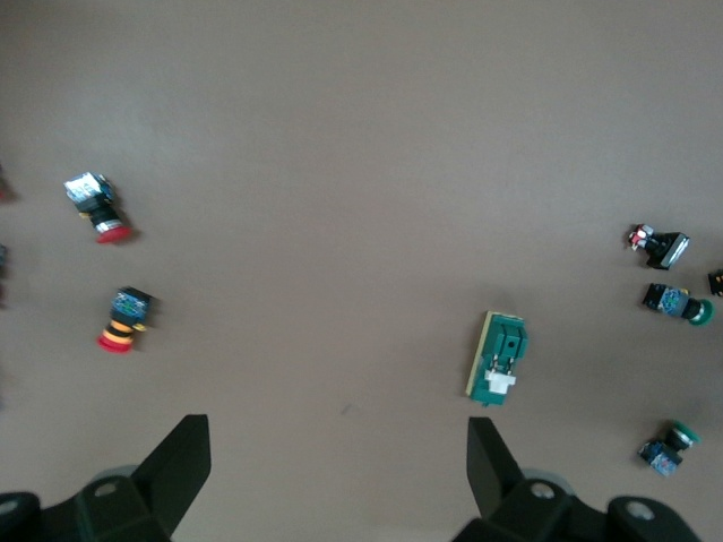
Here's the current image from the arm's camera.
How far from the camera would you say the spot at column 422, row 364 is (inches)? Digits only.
23.5
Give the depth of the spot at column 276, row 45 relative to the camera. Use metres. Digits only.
0.520
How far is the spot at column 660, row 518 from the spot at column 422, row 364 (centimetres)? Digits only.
51.3
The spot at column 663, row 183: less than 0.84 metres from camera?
yes
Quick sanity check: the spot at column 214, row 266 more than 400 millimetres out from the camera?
yes
